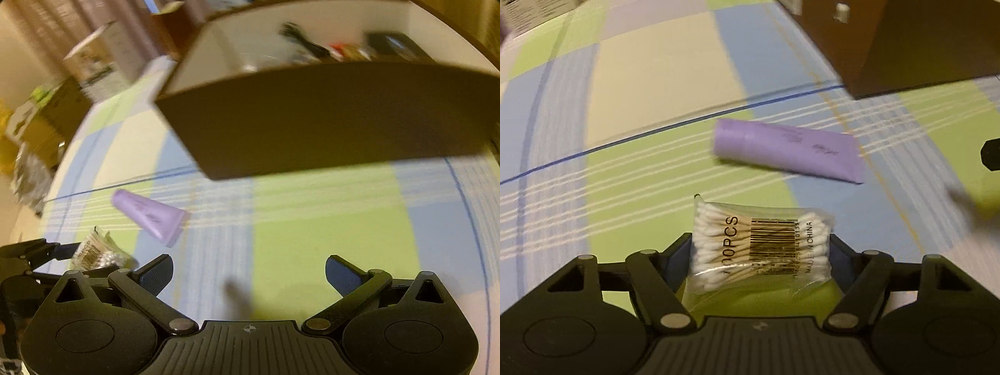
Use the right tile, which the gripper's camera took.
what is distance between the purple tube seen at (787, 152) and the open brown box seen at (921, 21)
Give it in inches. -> ~6.1 inches
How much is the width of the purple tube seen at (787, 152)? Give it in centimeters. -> ~3.4 centimeters
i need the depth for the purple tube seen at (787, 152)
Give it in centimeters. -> ~19.3 centimeters
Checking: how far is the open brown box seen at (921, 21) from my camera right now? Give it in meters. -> ~0.180 meters
